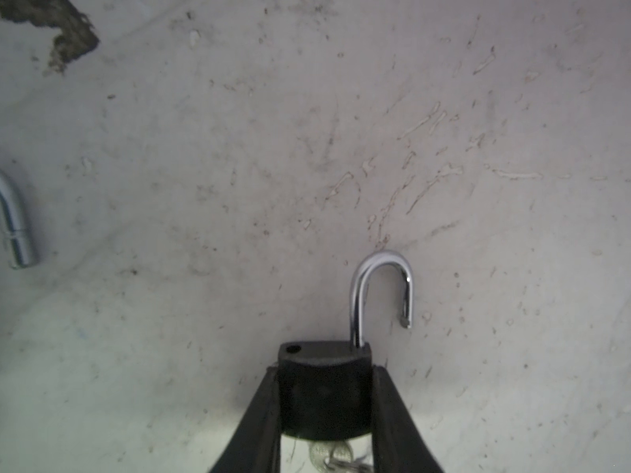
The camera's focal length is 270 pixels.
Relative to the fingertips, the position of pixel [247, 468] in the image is lower.
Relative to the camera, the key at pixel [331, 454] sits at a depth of 98 millimetres.
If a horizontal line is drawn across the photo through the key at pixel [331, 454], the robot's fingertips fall above it.
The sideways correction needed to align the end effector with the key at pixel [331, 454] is 2 millimetres to the right.
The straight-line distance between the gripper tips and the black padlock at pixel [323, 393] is 7 millimetres.
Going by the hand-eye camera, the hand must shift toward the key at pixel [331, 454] down.
